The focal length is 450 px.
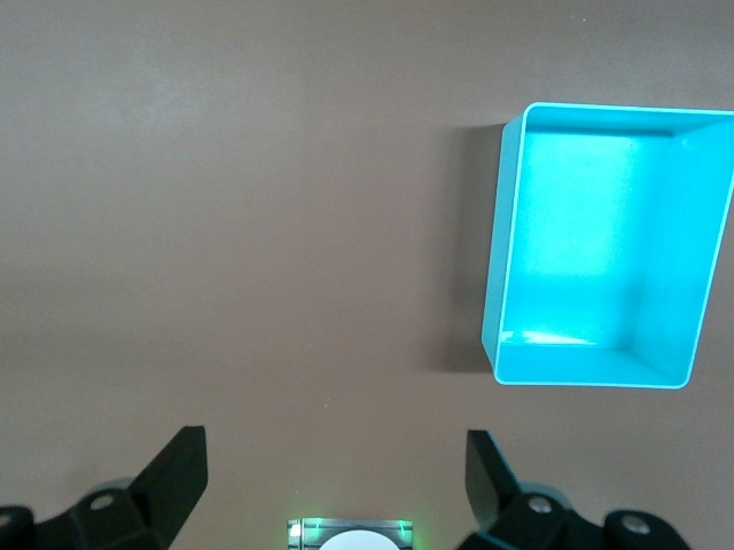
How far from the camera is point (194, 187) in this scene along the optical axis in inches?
22.67

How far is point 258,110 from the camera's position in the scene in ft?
1.819

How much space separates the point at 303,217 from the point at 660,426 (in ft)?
2.038

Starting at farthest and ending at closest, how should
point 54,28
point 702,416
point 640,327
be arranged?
point 702,416 → point 640,327 → point 54,28

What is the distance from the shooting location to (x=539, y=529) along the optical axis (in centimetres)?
9.5

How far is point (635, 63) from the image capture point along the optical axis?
0.548 metres

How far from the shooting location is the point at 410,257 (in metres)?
0.603

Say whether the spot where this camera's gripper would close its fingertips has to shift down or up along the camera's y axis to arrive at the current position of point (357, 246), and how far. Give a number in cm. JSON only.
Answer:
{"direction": "up", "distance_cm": 10.0}

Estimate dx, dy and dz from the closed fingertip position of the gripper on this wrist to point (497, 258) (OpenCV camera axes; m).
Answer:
(0.174, -0.083, 0.407)

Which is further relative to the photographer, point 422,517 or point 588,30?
point 422,517

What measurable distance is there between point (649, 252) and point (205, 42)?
640 mm

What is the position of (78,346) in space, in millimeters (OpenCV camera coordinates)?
(-415, 100, 626)

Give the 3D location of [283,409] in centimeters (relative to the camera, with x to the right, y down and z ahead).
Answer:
(-12.7, 19.7, 65.6)

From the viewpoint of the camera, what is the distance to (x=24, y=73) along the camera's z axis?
0.540 metres

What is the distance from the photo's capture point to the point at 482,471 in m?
0.126

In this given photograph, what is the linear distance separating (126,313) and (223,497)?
325 mm

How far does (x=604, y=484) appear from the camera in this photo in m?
0.696

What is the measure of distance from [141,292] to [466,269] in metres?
0.448

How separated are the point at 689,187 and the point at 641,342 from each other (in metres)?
0.218

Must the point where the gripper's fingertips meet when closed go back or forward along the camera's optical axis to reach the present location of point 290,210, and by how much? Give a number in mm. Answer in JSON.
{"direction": "forward", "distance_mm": 421}

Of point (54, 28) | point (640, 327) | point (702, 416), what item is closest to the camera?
point (54, 28)

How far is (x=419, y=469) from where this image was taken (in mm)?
685

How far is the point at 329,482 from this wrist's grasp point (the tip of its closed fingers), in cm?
58.8

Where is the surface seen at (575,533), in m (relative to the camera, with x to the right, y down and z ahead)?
(0.046, 0.058, 0.099)

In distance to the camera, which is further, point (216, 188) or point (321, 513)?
point (321, 513)

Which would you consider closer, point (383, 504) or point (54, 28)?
point (54, 28)

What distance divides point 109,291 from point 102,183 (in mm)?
146
